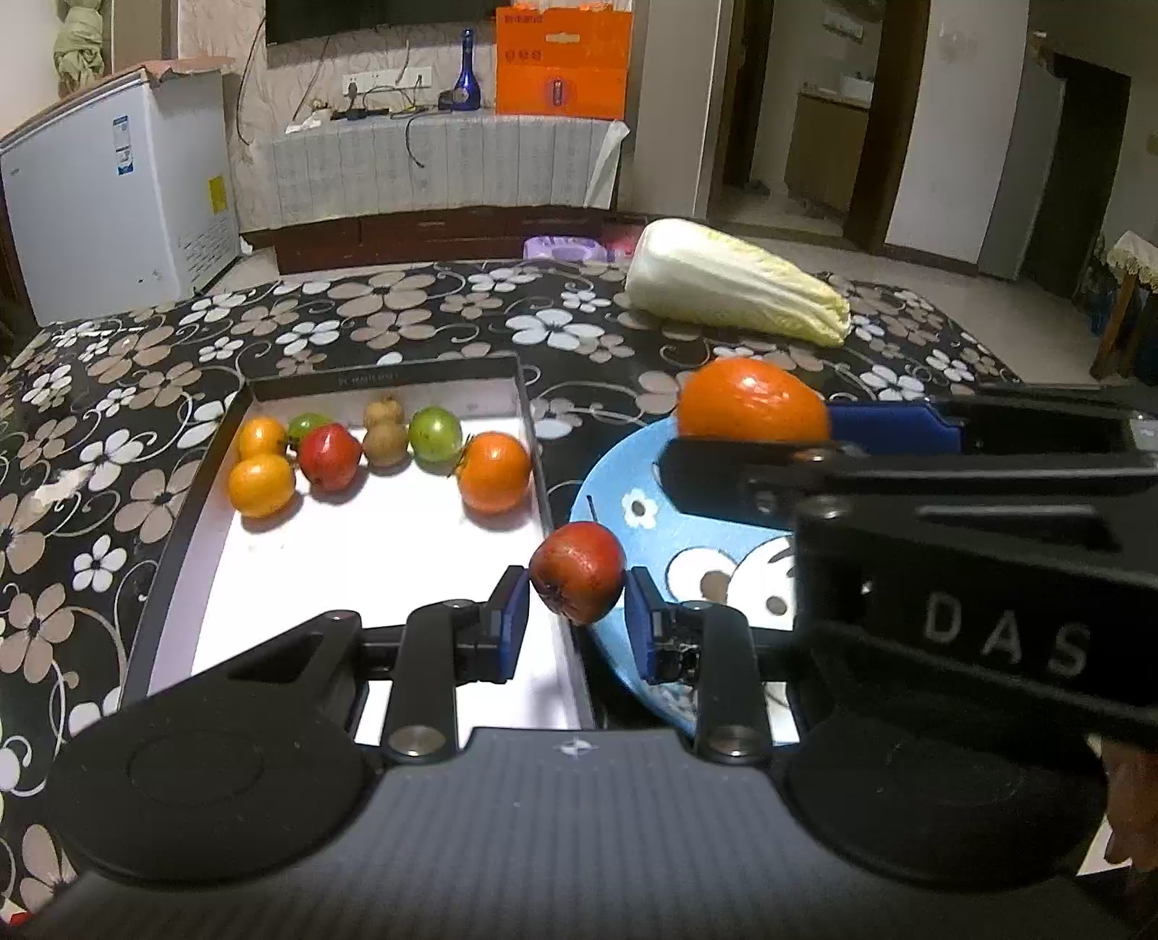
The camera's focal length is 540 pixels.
Question: Check whether the width of the orange fruit at pixel (492,471) is under 2.4 centimetres.
(A) Yes
(B) No
Answer: (B)

Question: Please tell me whether the pale napa cabbage or the orange fruit at pixel (492,471) is farther from the camera.
(A) the orange fruit
(B) the pale napa cabbage
Answer: (B)

Question: Work out how far the blue plate is from the camera's viewpoint.
(A) 13.0 centimetres
(B) 25.3 centimetres
Answer: (B)

Question: Estimate how far from the lens the small red fruit at pixel (577,569) is.
(A) 142.6 centimetres
(B) 31.5 centimetres
(C) 67.0 centimetres
(D) 14.8 centimetres
Answer: (D)

